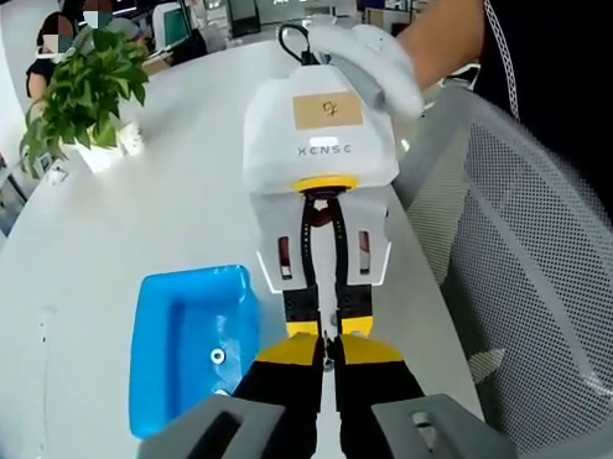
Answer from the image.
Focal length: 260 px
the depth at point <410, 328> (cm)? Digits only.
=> 22.3
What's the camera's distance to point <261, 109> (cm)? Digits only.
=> 9.6
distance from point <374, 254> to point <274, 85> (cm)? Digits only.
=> 11.0
